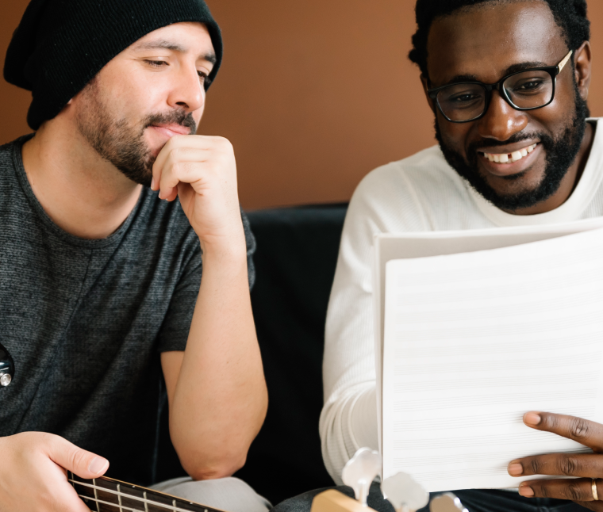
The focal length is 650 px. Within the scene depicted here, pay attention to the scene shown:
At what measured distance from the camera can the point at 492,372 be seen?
2.47 feet

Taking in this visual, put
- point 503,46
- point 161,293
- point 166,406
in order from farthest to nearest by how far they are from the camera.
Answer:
point 166,406 → point 161,293 → point 503,46

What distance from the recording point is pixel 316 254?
1.68 metres

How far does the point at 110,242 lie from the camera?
129 centimetres

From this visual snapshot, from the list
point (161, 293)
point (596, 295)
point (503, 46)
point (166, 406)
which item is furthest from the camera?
point (166, 406)

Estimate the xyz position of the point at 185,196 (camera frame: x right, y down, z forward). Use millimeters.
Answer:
(-201, -104, 1140)

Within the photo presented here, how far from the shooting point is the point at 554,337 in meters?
0.75

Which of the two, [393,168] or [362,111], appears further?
[362,111]

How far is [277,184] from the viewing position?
204 cm

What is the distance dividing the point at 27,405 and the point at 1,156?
482mm

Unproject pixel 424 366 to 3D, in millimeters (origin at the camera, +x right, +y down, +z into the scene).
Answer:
(139, 125, 738)

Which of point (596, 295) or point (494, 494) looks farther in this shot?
point (494, 494)

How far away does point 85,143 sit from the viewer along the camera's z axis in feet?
4.16

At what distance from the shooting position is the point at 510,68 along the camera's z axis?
3.50 feet

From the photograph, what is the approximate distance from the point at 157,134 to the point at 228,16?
900mm

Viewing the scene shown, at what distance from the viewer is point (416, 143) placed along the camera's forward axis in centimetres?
190

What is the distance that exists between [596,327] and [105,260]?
0.91m

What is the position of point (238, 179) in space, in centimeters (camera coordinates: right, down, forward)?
(-20, -24, 207)

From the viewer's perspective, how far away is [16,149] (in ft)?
4.32

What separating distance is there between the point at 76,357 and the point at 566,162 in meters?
1.00

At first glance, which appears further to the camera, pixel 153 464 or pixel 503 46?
pixel 153 464

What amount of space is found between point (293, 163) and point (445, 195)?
799mm

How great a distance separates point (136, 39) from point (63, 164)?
283 mm
